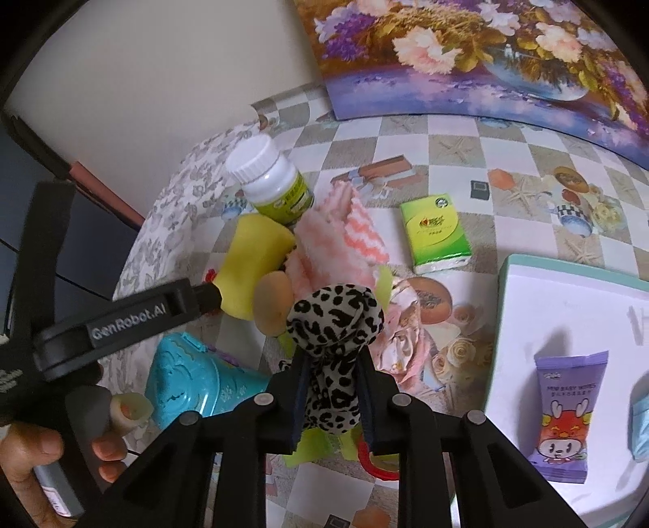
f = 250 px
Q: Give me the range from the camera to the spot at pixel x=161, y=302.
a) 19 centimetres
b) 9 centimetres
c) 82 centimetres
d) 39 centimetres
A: b) 9 centimetres
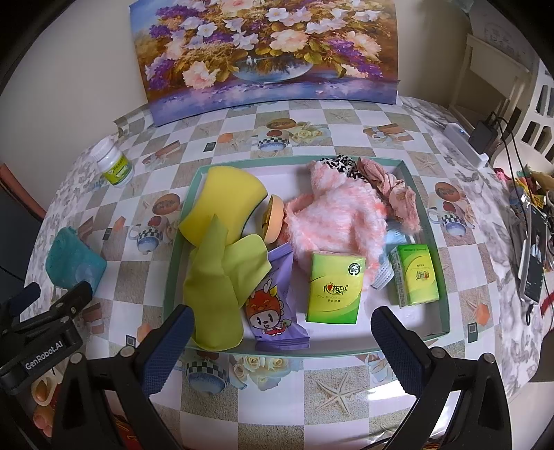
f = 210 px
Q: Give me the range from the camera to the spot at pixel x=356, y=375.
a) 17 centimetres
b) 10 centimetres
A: a) 17 centimetres
